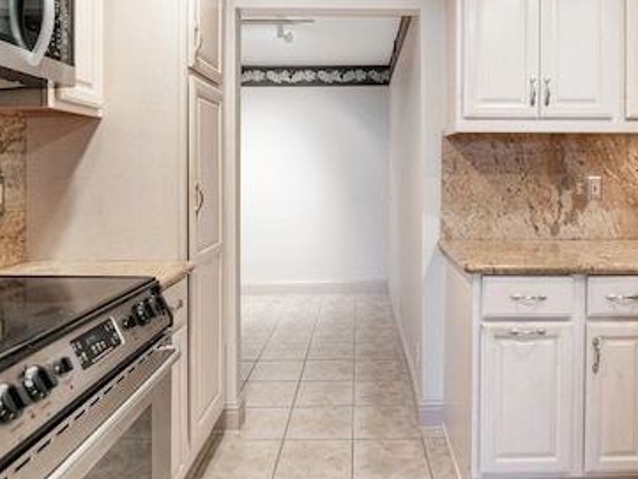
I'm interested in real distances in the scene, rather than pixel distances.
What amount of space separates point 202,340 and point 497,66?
1726mm

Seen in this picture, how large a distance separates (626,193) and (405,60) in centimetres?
177

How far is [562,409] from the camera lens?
1980 millimetres

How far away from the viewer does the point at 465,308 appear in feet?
6.92

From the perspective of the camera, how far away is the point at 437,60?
2.58 meters

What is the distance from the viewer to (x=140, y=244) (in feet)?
7.13

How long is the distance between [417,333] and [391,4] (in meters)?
1.72

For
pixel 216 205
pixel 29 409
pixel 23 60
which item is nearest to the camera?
pixel 29 409

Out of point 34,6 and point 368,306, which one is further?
point 368,306

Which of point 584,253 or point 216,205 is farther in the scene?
point 216,205

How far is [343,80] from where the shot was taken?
18.0 feet

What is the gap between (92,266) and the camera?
6.86ft

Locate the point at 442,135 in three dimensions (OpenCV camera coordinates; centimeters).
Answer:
(62, -52, 260)

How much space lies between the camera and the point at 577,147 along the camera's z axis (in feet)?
8.20

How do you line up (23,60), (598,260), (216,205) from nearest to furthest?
1. (23,60)
2. (598,260)
3. (216,205)

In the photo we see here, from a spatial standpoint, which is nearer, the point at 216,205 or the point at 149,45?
the point at 149,45

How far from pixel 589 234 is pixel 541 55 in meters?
0.93

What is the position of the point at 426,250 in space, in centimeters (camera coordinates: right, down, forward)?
(55, 5, 268)

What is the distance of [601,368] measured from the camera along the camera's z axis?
6.40 ft

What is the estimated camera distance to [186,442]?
2.21 meters

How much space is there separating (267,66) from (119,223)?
3.78 meters

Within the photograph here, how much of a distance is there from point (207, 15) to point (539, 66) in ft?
4.78

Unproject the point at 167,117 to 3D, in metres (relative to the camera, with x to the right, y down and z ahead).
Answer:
(-0.57, -0.47, 2.12)
